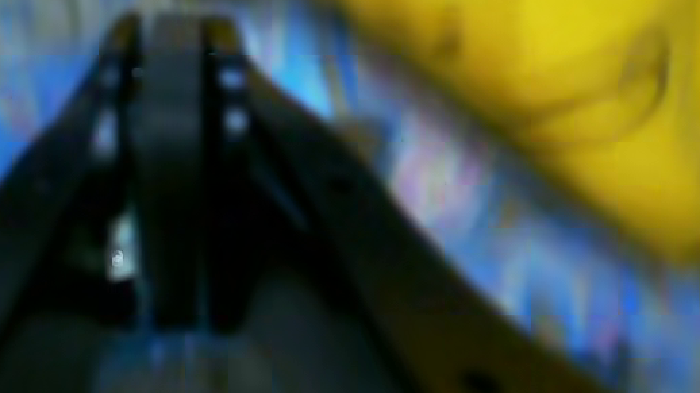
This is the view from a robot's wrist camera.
A string stretched from the surface at [156, 7] to the surface at [527, 177] would measure 109 millimeters.
From the look of it, the surface at [156, 7] is 184 millimeters from the camera.
The z-distance from the camera to the surface at [370, 153] is 201 millimeters.
Relative to the camera, the surface at [610, 311] sits at a depth of 220 millimeters.
The z-distance from the camera to the surface at [460, 216] is 207 millimeters.
